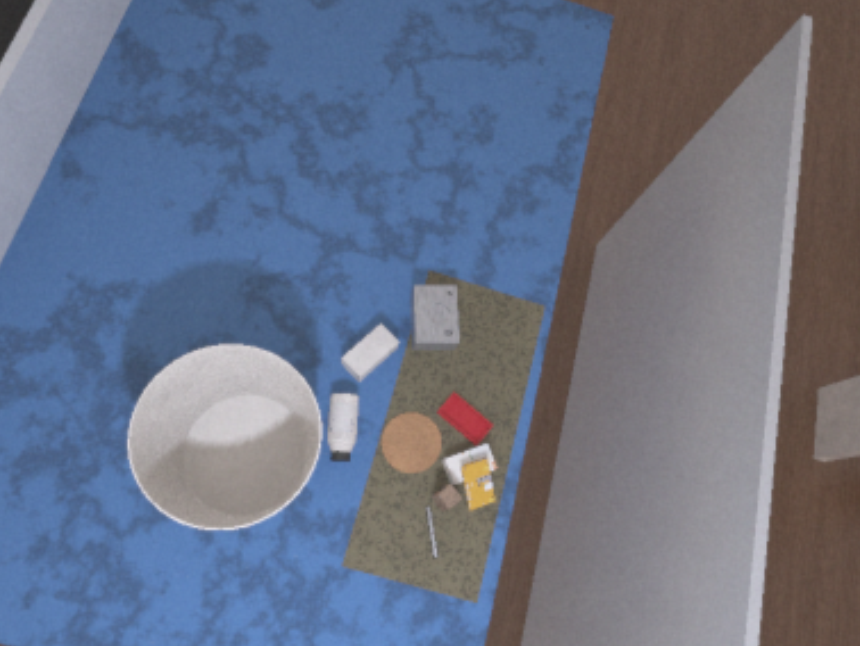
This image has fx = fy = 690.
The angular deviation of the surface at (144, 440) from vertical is 6°.
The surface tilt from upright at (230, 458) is 90°.
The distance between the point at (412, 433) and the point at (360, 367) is 5 inches.
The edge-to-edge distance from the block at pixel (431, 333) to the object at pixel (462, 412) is 3 inches.
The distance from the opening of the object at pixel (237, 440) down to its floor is 8 inches.
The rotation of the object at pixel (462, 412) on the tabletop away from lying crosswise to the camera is 40°.
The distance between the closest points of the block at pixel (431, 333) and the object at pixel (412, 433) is 4 inches.
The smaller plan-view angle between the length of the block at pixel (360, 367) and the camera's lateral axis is 45°.
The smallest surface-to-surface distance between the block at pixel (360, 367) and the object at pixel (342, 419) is 1 inch.
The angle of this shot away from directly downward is 20°.
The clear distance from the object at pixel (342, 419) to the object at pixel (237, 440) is 1 inch.
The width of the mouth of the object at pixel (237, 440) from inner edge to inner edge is 9 inches.
